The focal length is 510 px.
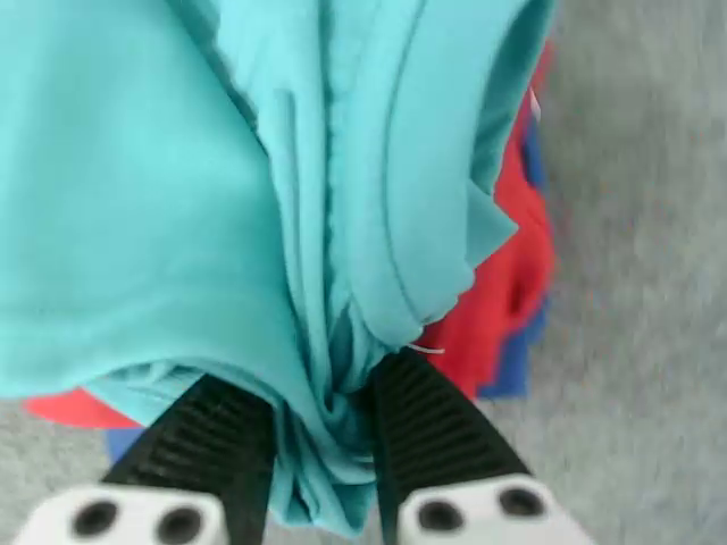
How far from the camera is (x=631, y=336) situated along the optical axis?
239 mm

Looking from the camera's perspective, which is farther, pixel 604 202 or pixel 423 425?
pixel 604 202

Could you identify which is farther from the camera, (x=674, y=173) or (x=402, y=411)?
(x=674, y=173)

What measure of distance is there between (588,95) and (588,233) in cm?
5.8

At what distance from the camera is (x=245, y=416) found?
9.8 centimetres

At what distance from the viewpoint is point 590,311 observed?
0.773ft

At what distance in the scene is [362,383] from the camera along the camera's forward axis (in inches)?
4.73

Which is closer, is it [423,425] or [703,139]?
[423,425]

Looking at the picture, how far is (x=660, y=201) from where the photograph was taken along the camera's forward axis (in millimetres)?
224

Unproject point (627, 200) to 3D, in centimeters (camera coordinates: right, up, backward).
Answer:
(11.6, 2.9, -22.3)

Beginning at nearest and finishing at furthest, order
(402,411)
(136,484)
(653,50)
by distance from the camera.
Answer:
(136,484) → (402,411) → (653,50)

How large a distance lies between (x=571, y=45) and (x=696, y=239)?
0.101 m

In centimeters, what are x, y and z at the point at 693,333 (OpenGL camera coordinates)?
(15.5, -3.1, -23.9)

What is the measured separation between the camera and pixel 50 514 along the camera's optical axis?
0.234ft

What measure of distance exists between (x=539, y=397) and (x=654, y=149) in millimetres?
122

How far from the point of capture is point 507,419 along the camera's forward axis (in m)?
0.249

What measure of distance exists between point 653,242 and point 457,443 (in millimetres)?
182

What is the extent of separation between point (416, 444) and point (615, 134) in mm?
180

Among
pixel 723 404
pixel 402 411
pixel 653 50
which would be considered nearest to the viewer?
pixel 402 411

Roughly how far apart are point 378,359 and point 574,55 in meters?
0.162

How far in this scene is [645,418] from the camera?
9.81 inches

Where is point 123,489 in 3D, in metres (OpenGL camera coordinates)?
(-0.035, -0.033, -0.077)

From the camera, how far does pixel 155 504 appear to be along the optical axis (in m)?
0.073
